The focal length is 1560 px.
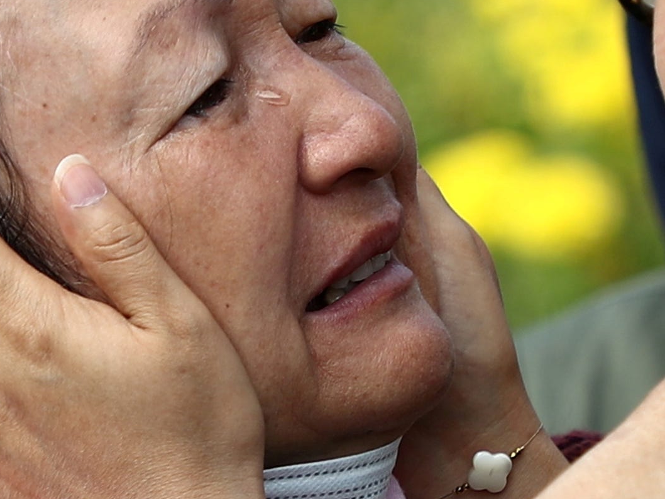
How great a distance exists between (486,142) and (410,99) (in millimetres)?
549

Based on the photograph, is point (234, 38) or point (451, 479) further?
point (451, 479)

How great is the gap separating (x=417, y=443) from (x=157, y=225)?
2.35 feet

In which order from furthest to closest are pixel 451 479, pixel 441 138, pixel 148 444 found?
pixel 441 138 → pixel 451 479 → pixel 148 444

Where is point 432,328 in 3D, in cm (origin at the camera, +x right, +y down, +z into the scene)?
(14, 11, 218)

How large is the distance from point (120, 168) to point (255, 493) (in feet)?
1.48

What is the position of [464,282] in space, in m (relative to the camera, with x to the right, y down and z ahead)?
(0.22, 0.06, 2.57)

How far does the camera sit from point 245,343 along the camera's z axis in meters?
2.06

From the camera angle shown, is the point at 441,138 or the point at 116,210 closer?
the point at 116,210

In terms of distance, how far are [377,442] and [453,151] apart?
3.15m

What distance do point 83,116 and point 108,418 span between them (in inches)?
15.4

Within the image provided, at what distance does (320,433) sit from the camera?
2139mm

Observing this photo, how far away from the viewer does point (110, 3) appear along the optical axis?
2.03 metres

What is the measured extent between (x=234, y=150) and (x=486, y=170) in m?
2.96

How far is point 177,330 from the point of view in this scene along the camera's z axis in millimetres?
1967

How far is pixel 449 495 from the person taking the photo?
253cm

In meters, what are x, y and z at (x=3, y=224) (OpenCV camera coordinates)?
(-0.43, -0.03, 2.07)

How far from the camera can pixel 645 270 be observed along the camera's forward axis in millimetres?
5491

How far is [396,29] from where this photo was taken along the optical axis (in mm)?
5755

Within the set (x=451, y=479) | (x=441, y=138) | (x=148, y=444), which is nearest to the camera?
(x=148, y=444)

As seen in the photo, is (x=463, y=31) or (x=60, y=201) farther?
(x=463, y=31)

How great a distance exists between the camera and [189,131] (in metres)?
2.05

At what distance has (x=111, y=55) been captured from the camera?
2.01 metres
